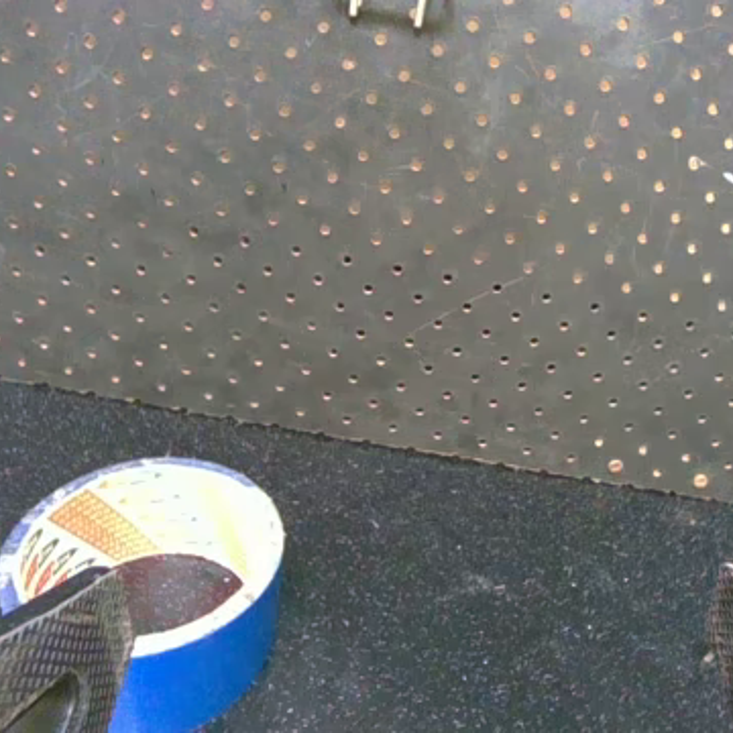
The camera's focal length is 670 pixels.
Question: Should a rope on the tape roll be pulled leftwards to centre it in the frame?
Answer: No

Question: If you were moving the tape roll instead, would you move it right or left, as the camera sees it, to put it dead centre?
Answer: Right

